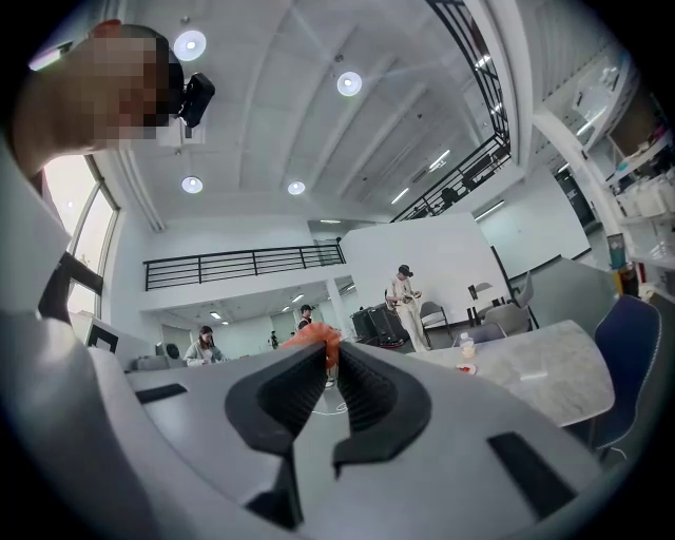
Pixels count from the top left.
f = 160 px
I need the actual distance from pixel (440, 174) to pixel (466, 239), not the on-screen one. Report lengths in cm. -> Approximately 610.4 centimetres
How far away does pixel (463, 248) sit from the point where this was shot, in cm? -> Approximately 264.4 centimetres
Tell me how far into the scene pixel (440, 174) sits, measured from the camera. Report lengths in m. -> Approximately 6.359 metres
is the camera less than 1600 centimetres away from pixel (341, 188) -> Yes
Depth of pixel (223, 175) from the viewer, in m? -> Approximately 4.079 metres
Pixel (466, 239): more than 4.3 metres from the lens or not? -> No
